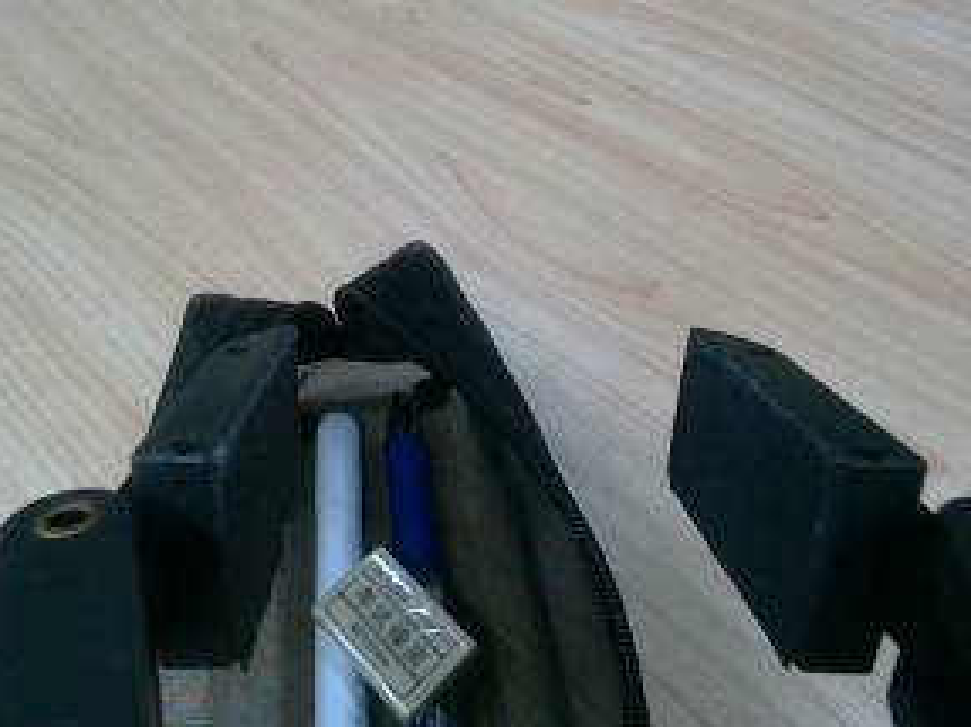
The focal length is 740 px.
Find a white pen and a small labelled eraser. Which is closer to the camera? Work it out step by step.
White pen: at (336, 505), depth: about 19.8 cm
Small labelled eraser: at (394, 617), depth: about 16.8 cm
Comparison: 16.8 < 19.8
Answer: small labelled eraser
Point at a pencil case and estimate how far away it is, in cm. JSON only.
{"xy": [444, 309], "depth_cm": 16.5}
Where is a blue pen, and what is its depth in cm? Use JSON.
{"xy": [411, 495], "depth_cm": 19.8}
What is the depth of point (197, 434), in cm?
7.5
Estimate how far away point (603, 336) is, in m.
0.230
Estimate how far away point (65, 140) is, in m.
0.310
